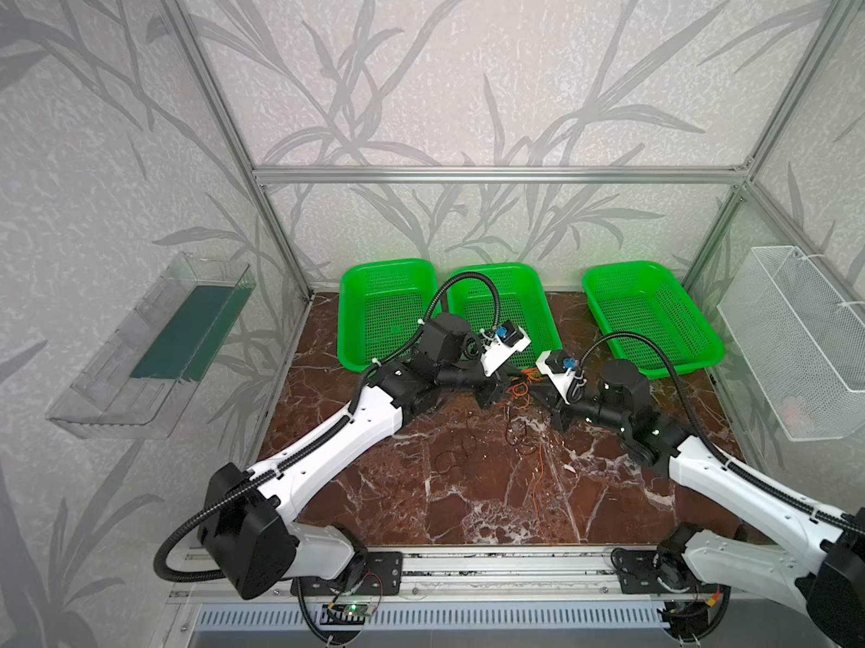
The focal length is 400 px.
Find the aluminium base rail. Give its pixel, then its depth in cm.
(432, 574), 76.7 cm
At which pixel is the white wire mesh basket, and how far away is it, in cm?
(825, 379), 63.4 cm
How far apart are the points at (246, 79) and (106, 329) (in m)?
0.560
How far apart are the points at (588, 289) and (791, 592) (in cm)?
76.5
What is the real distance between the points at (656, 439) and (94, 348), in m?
0.840
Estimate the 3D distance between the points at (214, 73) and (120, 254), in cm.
43.4
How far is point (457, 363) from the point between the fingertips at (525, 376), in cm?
16.1
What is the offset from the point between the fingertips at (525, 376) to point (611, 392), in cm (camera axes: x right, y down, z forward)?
11.4, 0.8, -12.3
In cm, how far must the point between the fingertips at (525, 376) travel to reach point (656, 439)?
23.7
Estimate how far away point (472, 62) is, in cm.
80.3
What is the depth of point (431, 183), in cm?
100.9
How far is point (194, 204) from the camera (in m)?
0.802
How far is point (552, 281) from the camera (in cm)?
125.8
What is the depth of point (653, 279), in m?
1.177
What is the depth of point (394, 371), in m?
0.563
